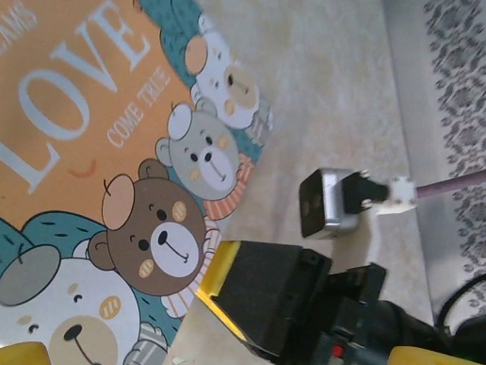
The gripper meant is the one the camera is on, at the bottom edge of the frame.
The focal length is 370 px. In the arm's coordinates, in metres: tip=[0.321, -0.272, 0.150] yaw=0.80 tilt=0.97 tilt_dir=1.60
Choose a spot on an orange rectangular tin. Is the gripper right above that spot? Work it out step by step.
Orange rectangular tin: at (61, 123)
Going straight down, the gripper lands at: (103, 342)
Error right in the image ≈ -0.023 m
Error up in the image ≈ 0.077 m
Image right, in the arm's axes = (cos(yaw), sin(yaw)) = (cos(0.80), sin(0.80)) = (0.697, 0.717)
Image up, in the arm's axes = (-sin(yaw), cos(yaw)) = (-0.717, 0.697)
Move = error right * image right + error up * image up = -0.023 * (0.697, 0.717) + 0.077 * (-0.717, 0.697) = (-0.071, 0.037) m
Goal = tip + move = (0.321, -0.272) + (-0.071, 0.037) = (0.250, -0.235) m
Length of the move = sqrt((-0.071)^2 + 0.037^2) = 0.080 m
Lined up (within 0.02 m)? 0.080 >= 0.02, so no
